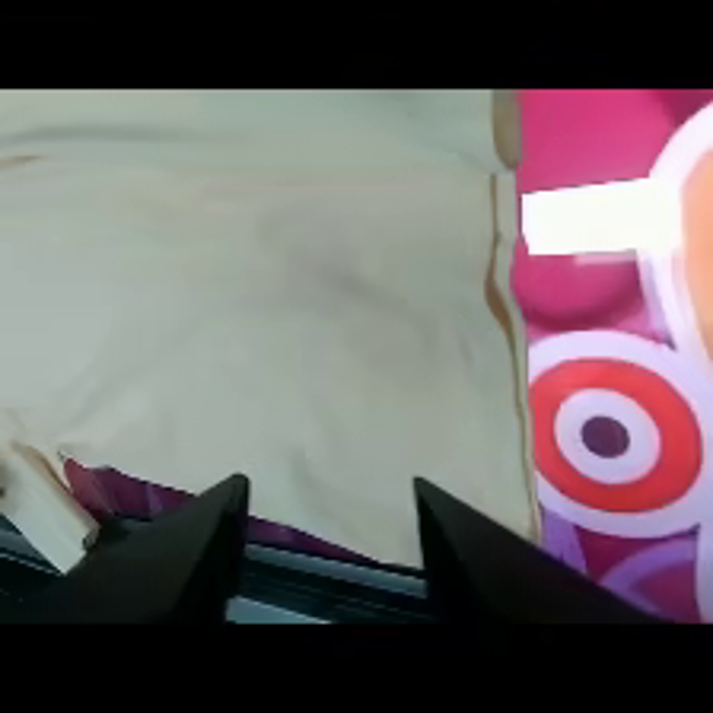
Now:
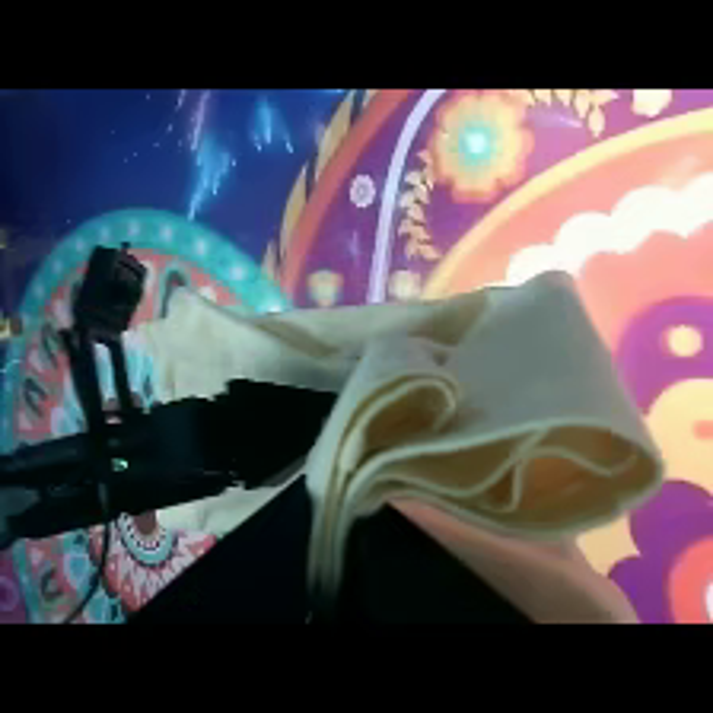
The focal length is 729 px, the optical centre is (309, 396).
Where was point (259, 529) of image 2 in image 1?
on the gripper
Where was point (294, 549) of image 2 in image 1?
on the gripper
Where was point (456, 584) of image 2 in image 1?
on the gripper
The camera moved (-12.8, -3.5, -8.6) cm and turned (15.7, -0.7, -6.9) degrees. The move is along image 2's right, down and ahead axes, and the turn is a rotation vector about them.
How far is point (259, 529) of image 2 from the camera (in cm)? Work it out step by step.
In image 1: it moves with the camera, so can't triangulate
Depth ≈ 13.1 cm
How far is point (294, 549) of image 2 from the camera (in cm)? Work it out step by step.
In image 1: it moves with the camera, so can't triangulate
Depth ≈ 12.5 cm
